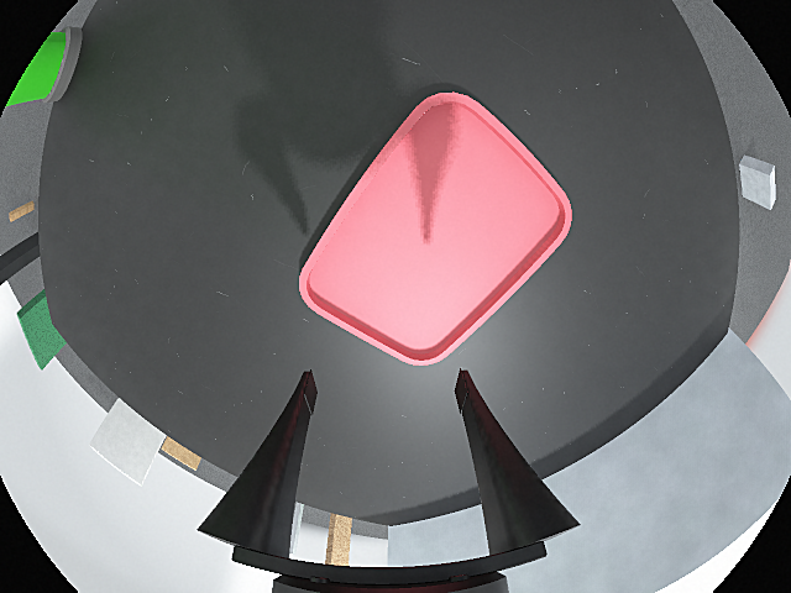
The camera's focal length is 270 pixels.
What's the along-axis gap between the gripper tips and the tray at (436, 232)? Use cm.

7.0 cm

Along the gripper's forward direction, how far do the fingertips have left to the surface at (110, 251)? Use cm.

8.3 cm

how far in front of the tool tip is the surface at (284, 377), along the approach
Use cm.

7.7 cm

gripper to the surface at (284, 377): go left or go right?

left

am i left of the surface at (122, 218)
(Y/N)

N

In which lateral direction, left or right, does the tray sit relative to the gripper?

right

